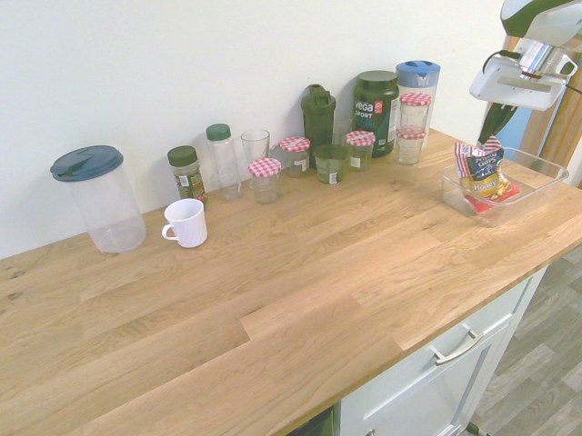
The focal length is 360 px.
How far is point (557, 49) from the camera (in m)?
0.668
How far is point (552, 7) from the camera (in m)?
0.521
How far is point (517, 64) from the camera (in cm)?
70.5
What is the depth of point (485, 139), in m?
0.823
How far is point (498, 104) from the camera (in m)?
0.768
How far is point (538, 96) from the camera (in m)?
0.758
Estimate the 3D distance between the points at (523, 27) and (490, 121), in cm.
24.0
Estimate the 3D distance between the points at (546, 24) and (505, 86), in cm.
16.2
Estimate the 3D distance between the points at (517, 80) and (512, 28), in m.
0.159
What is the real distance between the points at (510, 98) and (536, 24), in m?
0.193
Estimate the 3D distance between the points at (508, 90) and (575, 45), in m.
0.143
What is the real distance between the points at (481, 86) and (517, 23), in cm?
14.7
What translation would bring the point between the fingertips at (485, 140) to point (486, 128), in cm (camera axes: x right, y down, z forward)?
-0.7, -2.3, -1.7
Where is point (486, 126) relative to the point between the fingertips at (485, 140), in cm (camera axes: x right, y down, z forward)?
-0.7, -2.7, -1.8
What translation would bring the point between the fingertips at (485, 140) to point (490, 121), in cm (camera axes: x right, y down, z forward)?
-0.6, -3.5, -3.4
